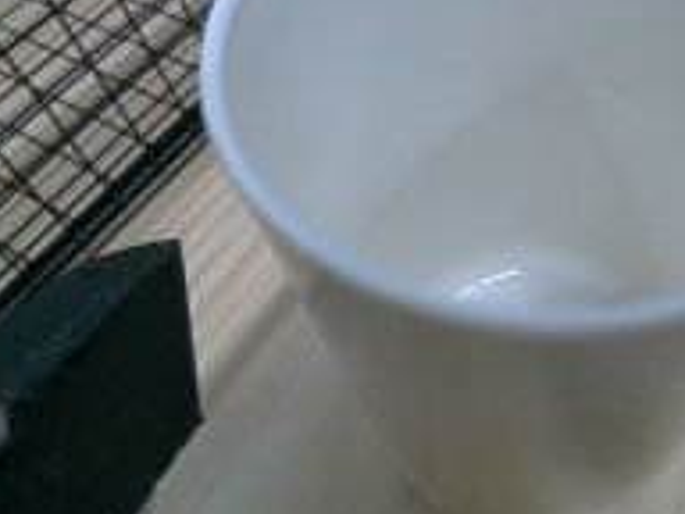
What's the depth of the spot at pixel (672, 508) in this frame? Answer in centimeters. Answer in JSON.
Answer: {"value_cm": 14.2}
What's the depth of the spot at pixel (679, 501) in this frame? Answer in centimeters. Answer in JSON.
Answer: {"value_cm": 14.3}
What's the depth of the spot at pixel (611, 101) in this frame? Answer in centimeters. Answer in JSON.
Answer: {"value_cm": 12.3}
